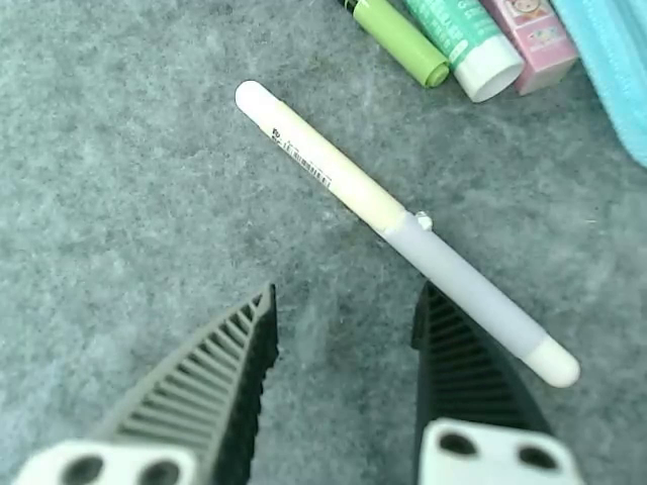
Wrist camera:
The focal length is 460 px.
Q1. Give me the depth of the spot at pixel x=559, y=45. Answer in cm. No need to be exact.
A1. 15

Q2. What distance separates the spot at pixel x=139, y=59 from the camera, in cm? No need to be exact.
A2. 17

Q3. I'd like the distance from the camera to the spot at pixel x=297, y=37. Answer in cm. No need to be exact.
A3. 17

